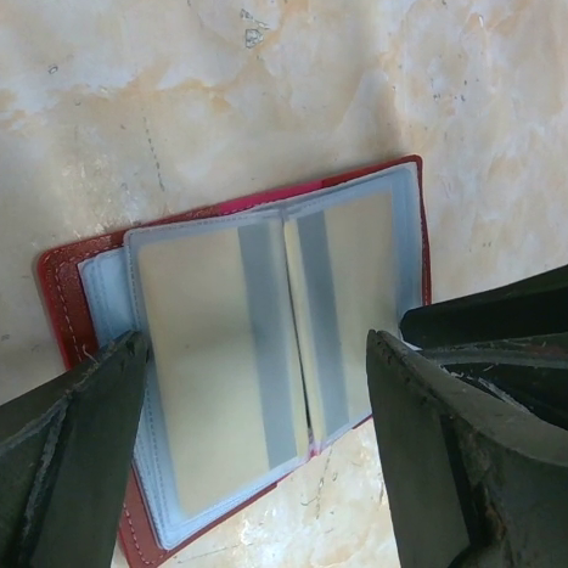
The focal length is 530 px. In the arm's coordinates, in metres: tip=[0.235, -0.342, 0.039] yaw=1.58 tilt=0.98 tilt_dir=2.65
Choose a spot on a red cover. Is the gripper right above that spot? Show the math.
Red cover: pixel (57, 263)
Spot straight below the gripper: (214, 333)
Offset right in the picture ~ -0.048 m
Offset up in the picture ~ 0.023 m
Picture right, in the arm's axes = (cos(yaw), sin(yaw)) = (cos(1.58), sin(1.58)) = (-0.009, 1.000)
Picture up, in the arm's axes = (-sin(yaw), cos(yaw)) = (-1.000, -0.009)
Move = offset right * picture right + offset up * picture up = -0.048 * (-0.009, 1.000) + 0.023 * (-1.000, -0.009) = (-0.023, -0.048) m
Goal = tip + move = (0.235, -0.342) + (-0.023, -0.048) = (0.212, -0.390) m
Length of the move = sqrt((-0.023)**2 + (-0.048)**2) = 0.053 m
Lined up (within 0.02 m)? 0.053 >= 0.02, so no
